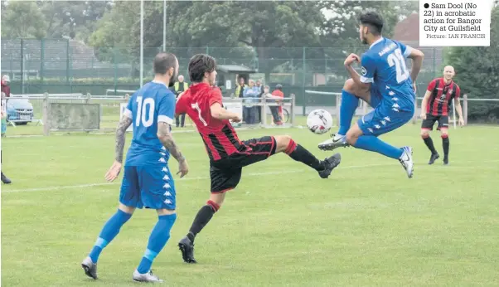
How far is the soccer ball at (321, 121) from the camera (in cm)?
1161.7
